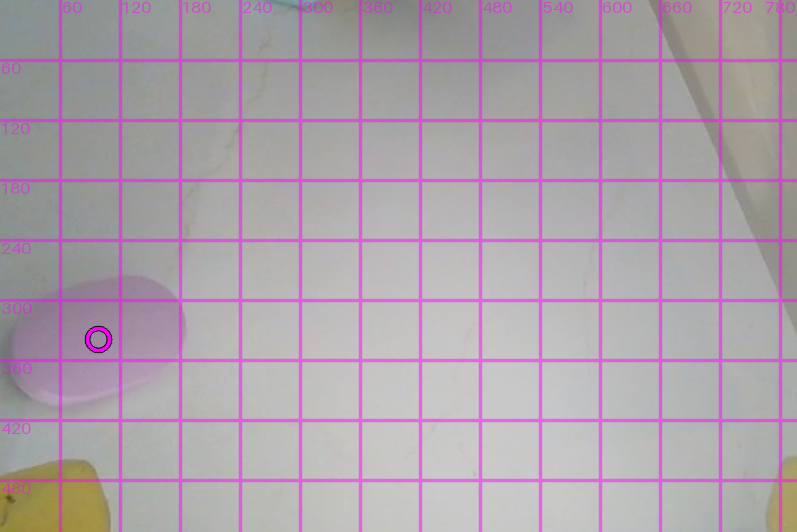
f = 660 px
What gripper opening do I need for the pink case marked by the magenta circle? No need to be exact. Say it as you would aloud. Four centimetres
